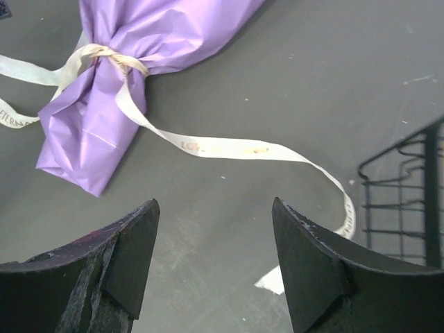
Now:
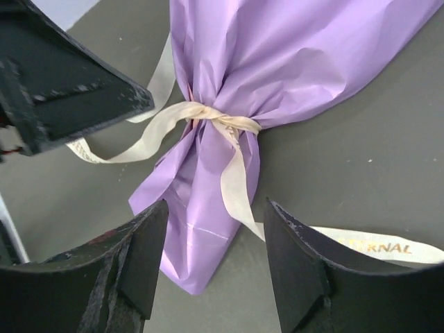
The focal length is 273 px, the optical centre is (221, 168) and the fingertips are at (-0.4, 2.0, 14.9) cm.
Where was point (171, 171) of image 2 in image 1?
[75, 94]
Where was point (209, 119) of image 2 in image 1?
[105, 56]
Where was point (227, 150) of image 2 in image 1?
[119, 80]
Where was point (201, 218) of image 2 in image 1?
[94, 126]
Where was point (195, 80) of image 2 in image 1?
[95, 27]
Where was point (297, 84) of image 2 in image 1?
[171, 38]
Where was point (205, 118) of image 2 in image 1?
[102, 54]
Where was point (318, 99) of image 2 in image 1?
[185, 49]
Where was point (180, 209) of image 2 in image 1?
[80, 123]
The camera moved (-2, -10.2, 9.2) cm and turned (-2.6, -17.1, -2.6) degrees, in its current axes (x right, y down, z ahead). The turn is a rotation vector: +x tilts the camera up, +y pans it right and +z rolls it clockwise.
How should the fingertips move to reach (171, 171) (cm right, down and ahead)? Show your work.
Match in image 1: (75, 94)
Lens distortion: small
With the camera's turn undone = (75, 94) rotated by (2.6, 17.1, 2.6) degrees = (170, 84)
Disparity in y = 84 - 171 = -87 px
Pixels from centre = 84 - 168 = -84 px
Depth = (focal length × move down - pixels from centre × move ahead) / disparity = (273 × (-10.2) - (-84) × 9.2) / (-87) = (-2784.6 - (-772.8)) / (-87) = -2011.8 / (-87) = 23.1 cm
Right of the camera = (x - centre x) × depth / focal length = (171 - 221) × 23.1 / 273 = -4.2 cm
Down from the camera = (y - centre y) × depth / focal length = (171 - 168) × 23.1 / 273 = 0.3 cm
From the fingertips = (right, down, depth) - fingertips = (-4.2, 0.3, 23.1) - (-0.4, 2.0, 14.9) = (-3.8, -1.7, 8.2) cm
Between the fingers? no
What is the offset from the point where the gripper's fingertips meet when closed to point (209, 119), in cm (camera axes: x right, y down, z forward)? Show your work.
Match in image 1: (105, 56)
Lens distortion: small
With the camera's turn undone = (105, 56) rotated by (2.6, 17.1, 2.6) degrees = (196, 47)
Disparity in y = 47 - 119 = -72 px
Pixels from centre = 47 - 168 = -121 px
Depth = (focal length × move down - pixels from centre × move ahead) / disparity = (273 × (-10.2) - (-121) × 9.2) / (-72) = (-2784.6 - (-1113.2)) / (-72) = -1671.4 / (-72) = 23.2 cm
Right of the camera = (x - centre x) × depth / focal length = (209 - 221) × 23.2 / 273 = -1.0 cm
Down from the camera = (y - centre y) × depth / focal length = (119 - 168) × 23.2 / 273 = -4.2 cm
From the fingertips = (right, down, depth) - fingertips = (-1.0, -4.2, 23.2) - (-0.4, 2.0, 14.9) = (-0.6, -6.2, 8.3) cm
Between the fingers? no
